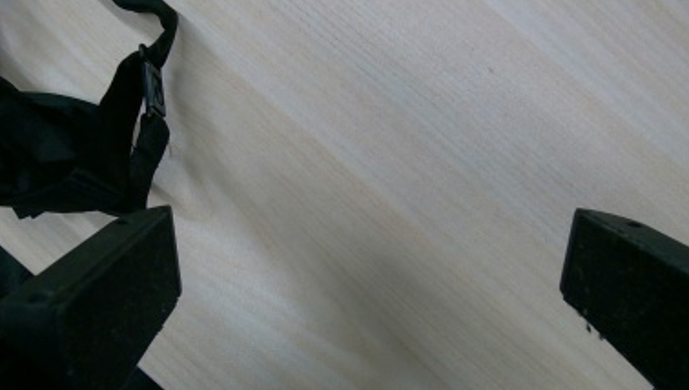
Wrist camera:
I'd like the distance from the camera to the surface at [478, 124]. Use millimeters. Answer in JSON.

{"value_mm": 148}

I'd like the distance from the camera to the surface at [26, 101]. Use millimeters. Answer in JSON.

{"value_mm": 132}

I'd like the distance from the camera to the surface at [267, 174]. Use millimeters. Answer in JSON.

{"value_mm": 148}

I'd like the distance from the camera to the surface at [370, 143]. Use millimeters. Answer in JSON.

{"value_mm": 148}

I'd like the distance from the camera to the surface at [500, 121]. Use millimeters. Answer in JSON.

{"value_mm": 148}

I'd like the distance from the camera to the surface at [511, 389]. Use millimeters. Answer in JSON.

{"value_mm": 148}

